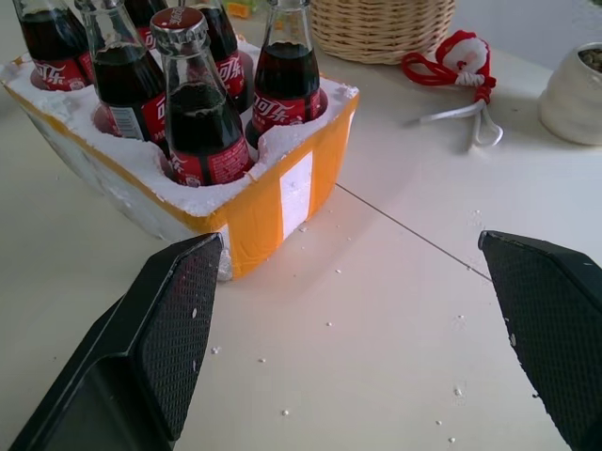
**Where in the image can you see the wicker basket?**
x=381, y=23

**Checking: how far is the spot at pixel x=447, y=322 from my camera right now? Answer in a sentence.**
The spot at pixel x=447, y=322 is at a depth of 10.7 inches.

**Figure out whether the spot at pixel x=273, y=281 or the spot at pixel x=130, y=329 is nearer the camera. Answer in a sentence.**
The spot at pixel x=130, y=329 and the spot at pixel x=273, y=281 differ in depth, and the closer of them is the spot at pixel x=130, y=329.

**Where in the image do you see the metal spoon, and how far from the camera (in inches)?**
I can't tell, because I don't see any metal spoon.

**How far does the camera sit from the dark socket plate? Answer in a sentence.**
This photo doesn't show any dark socket plate.

